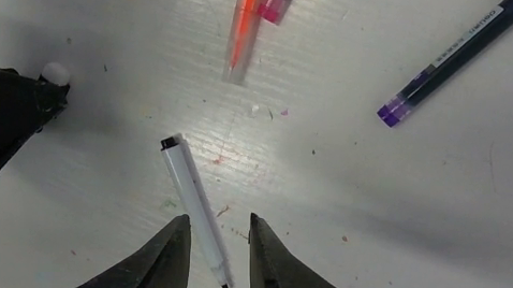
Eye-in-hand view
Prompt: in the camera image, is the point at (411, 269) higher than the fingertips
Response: No.

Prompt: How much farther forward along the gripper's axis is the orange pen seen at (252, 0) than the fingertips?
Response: Roughly 9.6 cm.

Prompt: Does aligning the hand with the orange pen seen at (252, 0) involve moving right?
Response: Yes.

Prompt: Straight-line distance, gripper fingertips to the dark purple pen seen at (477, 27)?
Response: Roughly 12.6 cm.

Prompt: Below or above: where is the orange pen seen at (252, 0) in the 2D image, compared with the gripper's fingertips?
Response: Above.

